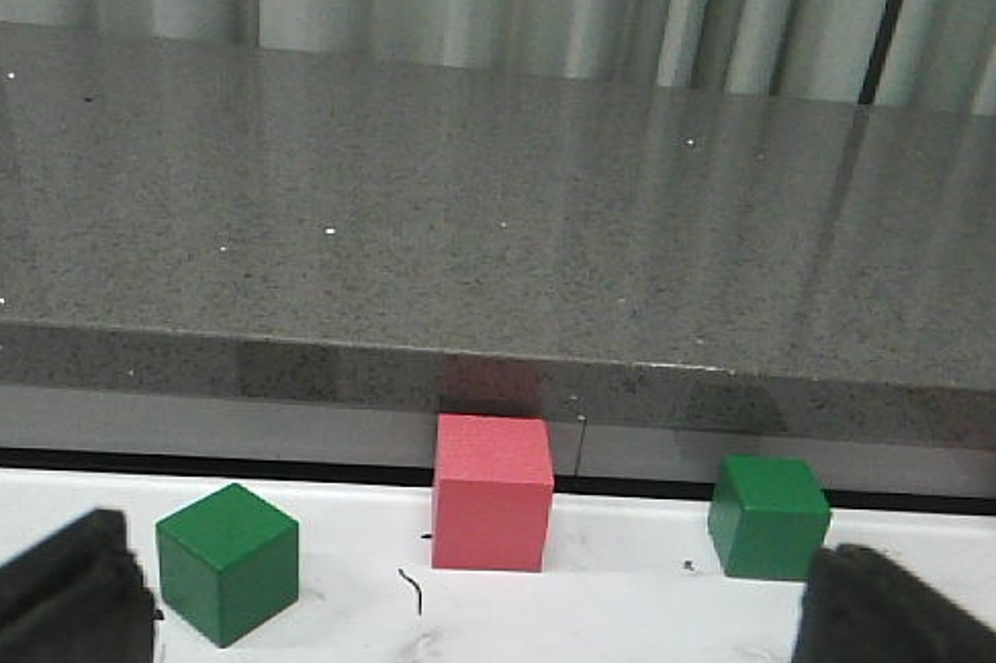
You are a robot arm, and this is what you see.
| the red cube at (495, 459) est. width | 60 mm |
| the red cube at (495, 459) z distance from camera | 523 mm |
